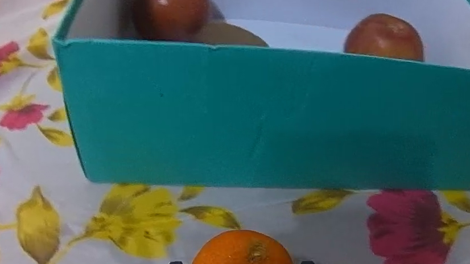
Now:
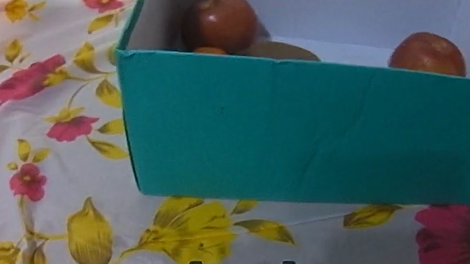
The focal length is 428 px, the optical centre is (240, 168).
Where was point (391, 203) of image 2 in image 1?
[342, 188]
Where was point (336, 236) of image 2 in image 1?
[283, 222]
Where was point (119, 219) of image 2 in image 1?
[66, 207]
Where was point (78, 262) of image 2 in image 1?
[27, 251]
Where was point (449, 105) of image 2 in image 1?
[398, 89]
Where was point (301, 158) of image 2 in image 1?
[245, 143]
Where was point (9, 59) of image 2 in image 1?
out of view
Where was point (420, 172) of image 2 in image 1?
[370, 156]
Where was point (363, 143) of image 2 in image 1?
[308, 127]
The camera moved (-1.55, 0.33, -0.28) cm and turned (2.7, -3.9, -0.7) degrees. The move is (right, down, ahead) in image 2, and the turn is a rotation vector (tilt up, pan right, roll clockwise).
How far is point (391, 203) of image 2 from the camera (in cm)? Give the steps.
Match in image 1: (342, 188)
Lens distortion: too large to triangulate
Depth by eye ≈ 27.8 cm
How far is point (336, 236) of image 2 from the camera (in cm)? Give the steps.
Match in image 1: (283, 222)
Lens distortion: small
Without the rotation = (283, 222) rotated by (-2.7, 3.9, 0.7) degrees = (312, 244)
Disparity in x = 312 − 336 = -24 px
Pixels from centre = 312 − 240 = 72 px
Depth = (focal length × move right − pixels from centre × move ahead) / disparity = (428 × (-1.55) − 72 × (-0.28)) / (-24) = (-663.4 − (-20.16)) / (-24) = -643.24 / (-24) = 26.8 cm
